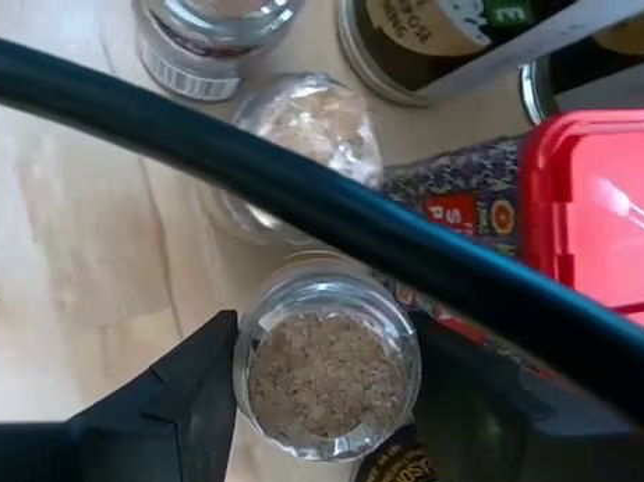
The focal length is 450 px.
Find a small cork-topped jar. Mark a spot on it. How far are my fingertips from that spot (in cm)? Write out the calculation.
Where the fingertips would meet: at (323, 330), depth ≈ 10.9 cm
Small cork-topped jar: at (325, 376), depth ≈ 8.5 cm
Forward = object depth − fingertip depth = 8.5 − 10.9 = -2.4 cm
Right of the fingertips ≈ -0.2 cm
Down from the fingertips ≈ 0.5 cm
Distance = √(forward² + right² + down²) = √((-2.4)² + (-0.2)² + 0.5²) = 2.5 cm
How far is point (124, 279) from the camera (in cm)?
18.4
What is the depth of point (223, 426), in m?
0.09
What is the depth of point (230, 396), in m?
0.09
